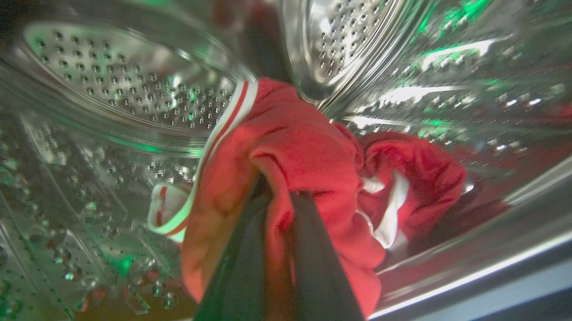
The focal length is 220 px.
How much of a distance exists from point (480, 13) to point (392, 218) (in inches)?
10.73

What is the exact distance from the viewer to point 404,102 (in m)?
0.338

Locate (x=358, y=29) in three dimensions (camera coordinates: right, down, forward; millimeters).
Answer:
(111, -188, 325)

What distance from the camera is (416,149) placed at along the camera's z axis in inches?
9.10

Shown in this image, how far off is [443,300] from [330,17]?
33.8 cm

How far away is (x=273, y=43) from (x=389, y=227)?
276mm

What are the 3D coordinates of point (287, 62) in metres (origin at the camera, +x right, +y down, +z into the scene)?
(0.005, -0.143, 0.339)

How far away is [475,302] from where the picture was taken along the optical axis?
0.131 m

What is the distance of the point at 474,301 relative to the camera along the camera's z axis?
0.131 metres

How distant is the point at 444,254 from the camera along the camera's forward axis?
15.8 centimetres

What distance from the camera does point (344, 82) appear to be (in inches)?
15.15

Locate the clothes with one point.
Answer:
(313, 147)

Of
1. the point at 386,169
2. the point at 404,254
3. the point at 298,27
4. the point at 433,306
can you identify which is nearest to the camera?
the point at 433,306

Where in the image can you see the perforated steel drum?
(134,89)

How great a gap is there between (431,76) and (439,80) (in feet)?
0.047

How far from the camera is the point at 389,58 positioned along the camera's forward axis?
0.348 m

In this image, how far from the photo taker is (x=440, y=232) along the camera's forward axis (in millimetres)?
183

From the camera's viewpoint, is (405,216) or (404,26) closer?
(405,216)

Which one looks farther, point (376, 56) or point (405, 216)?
point (376, 56)
